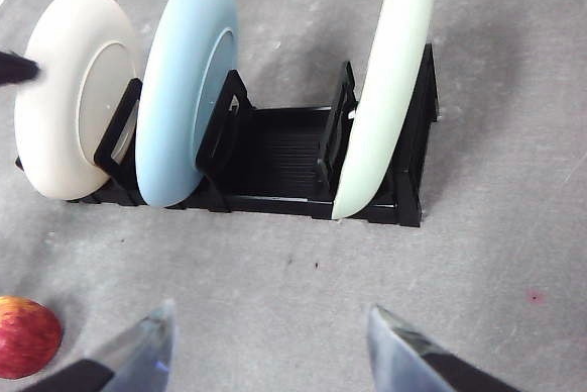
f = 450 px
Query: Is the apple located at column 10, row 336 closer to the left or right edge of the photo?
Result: left
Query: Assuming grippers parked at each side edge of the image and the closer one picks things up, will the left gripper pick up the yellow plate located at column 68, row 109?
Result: yes
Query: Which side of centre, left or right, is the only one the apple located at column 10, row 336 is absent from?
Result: right
